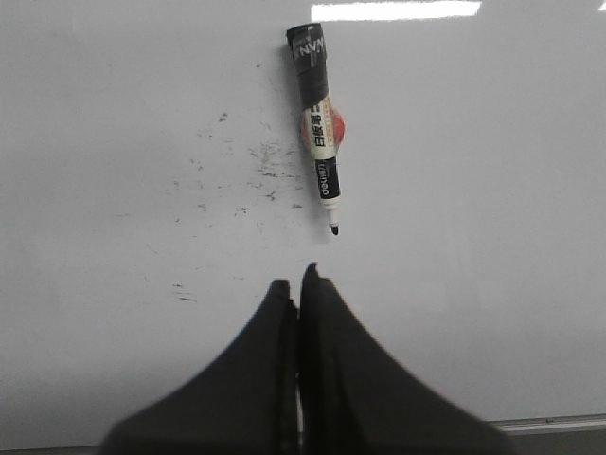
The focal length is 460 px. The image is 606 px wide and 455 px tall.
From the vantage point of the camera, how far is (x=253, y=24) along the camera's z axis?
290mm

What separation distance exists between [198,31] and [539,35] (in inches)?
8.55

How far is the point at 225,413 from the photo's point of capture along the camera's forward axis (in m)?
0.061

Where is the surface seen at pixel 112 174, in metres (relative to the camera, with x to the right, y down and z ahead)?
(-0.132, -0.022, 0.321)

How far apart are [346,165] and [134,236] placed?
0.161 meters

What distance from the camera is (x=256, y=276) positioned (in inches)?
14.03

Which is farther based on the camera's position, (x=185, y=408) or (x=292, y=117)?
(x=292, y=117)

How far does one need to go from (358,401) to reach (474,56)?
288mm

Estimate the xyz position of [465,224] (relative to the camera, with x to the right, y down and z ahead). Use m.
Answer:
(0.121, 0.013, 0.350)

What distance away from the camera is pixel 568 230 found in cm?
35.5

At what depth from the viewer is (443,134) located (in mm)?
323

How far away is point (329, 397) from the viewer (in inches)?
2.98

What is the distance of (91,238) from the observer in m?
0.338

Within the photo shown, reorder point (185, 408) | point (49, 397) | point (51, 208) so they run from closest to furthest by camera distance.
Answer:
point (185, 408), point (51, 208), point (49, 397)

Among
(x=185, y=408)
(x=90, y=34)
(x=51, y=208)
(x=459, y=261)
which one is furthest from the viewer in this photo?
(x=459, y=261)

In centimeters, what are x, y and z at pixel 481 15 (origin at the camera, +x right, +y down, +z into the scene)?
(11.2, -12.0, 29.5)

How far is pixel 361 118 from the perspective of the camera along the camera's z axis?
31.7 cm

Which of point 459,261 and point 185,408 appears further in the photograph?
point 459,261

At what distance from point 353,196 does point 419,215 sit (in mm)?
53

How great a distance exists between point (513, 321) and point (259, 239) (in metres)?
0.220

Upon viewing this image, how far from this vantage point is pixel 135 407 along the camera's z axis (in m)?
0.395

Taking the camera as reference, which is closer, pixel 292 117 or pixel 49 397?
pixel 292 117

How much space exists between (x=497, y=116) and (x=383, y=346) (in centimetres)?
20.1
